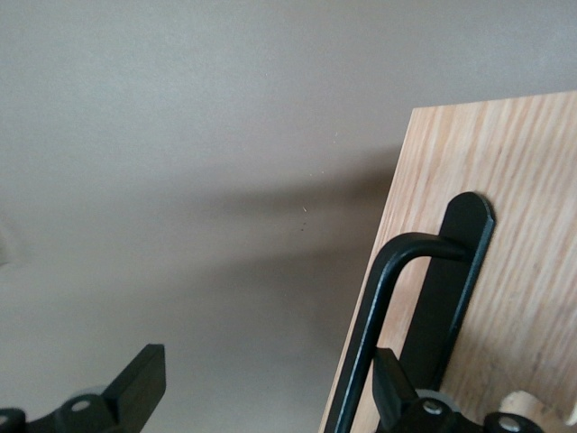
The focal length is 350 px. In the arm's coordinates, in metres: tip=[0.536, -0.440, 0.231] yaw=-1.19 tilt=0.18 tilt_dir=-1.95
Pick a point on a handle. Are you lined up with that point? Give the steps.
Handle: pixel (369, 335)
Spot straight below the gripper: (250, 209)
Gap right in the image ≈ 0.041 m
Gap up in the image ≈ 0.012 m, after correcting for the viewing angle (in raw pixels, the point is below the landing spot)
Image right, in the arm's axes = (cos(yaw), sin(yaw)) = (cos(-1.19), sin(-1.19)) = (0.372, -0.928)
Image up, in the arm's axes = (-sin(yaw), cos(yaw)) = (0.928, 0.372)
Move = gap right * image right + gap up * image up = 0.041 * (0.372, -0.928) + 0.012 * (0.928, 0.372) = (0.026, -0.034) m
Target = tip + move = (0.536, -0.440) + (0.026, -0.034) = (0.562, -0.474) m
Length of the move = sqrt(0.026^2 + (-0.034)^2) = 0.043 m
Lined up (within 0.02 m)? 0.043 >= 0.02, so no
